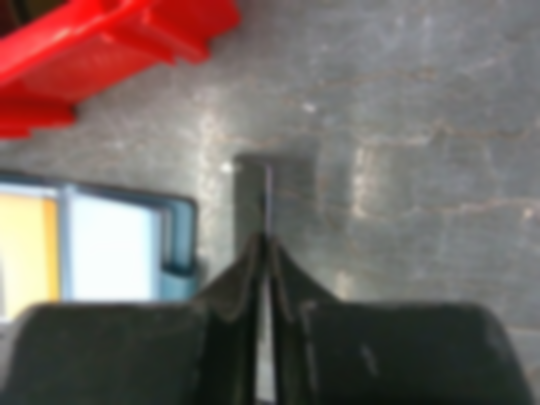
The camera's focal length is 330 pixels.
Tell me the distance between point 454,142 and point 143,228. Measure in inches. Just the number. 6.7
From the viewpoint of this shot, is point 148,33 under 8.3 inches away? Yes.
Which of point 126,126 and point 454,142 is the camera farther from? point 126,126
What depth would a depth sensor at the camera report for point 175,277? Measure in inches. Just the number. 7.5
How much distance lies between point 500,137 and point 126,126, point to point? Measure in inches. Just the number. 7.8
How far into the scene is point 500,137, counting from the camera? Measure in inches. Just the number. 6.3
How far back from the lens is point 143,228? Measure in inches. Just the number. 7.2
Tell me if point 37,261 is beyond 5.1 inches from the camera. Yes.
